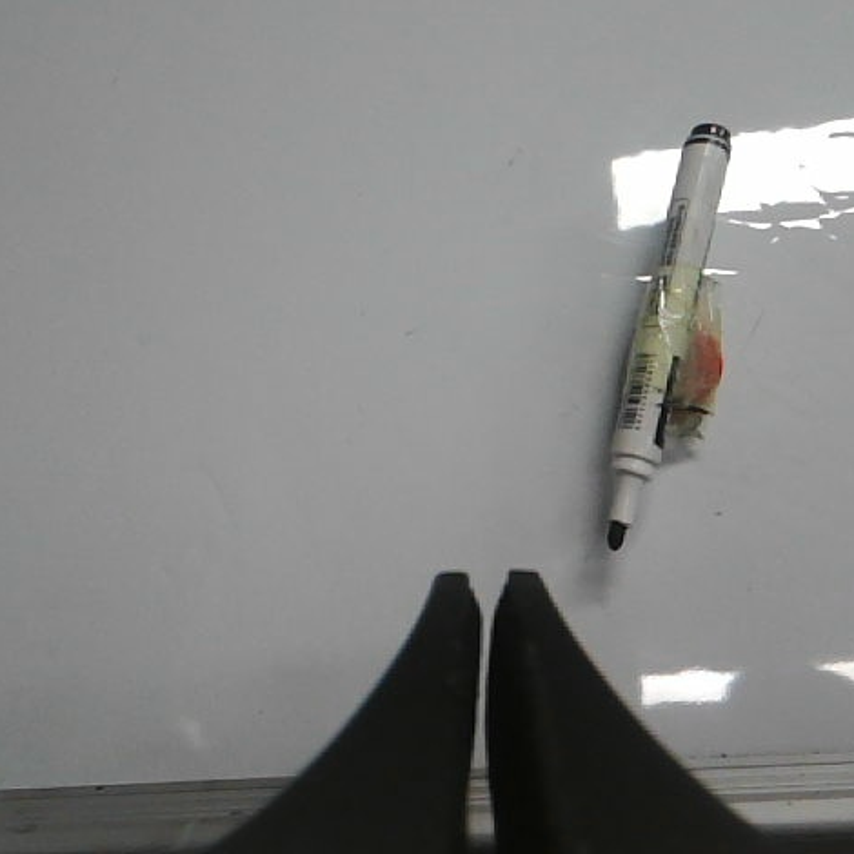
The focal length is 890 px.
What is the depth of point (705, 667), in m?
0.260
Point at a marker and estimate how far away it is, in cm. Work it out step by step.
Position in the image: (660, 346)
Endpoints: (610, 545), (715, 125)
Span in pixels = sqrt((715 - 610)**2 + (545 - 125)**2) = 433 px
Physical span ~ 13.4 cm
Distance = focal length * physical span / span in pixels = 890 * 13.4 / 433 = 27.5 cm
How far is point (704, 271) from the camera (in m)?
0.276
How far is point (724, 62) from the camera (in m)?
0.320
